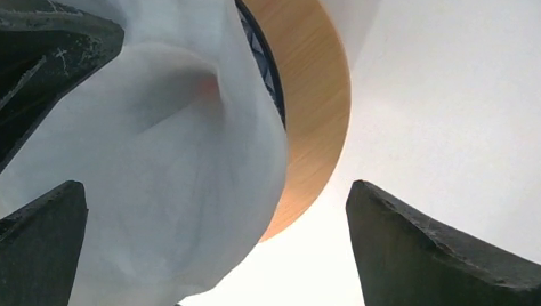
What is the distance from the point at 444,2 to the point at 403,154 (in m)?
0.091

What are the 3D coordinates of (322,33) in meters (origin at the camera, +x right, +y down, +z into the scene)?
(0.017, -0.040, 0.166)

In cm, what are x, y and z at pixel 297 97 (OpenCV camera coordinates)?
(0.9, -1.9, 17.1)

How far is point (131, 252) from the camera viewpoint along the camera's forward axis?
14.7 cm

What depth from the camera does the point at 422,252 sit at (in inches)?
3.87

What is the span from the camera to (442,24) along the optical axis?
11.44 inches

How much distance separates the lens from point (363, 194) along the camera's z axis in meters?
0.136

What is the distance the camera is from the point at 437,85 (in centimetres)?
29.7

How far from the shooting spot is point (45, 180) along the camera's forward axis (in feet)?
0.501

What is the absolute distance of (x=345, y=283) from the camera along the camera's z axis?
335 mm

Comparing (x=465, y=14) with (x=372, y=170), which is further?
(x=372, y=170)

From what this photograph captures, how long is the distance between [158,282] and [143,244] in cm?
1.2

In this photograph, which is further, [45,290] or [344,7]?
[344,7]

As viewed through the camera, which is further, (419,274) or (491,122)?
(491,122)

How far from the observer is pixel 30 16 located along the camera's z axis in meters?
0.097

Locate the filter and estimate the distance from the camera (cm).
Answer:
[156,122], 17.2 cm

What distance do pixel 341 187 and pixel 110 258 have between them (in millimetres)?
200

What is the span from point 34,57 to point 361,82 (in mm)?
225
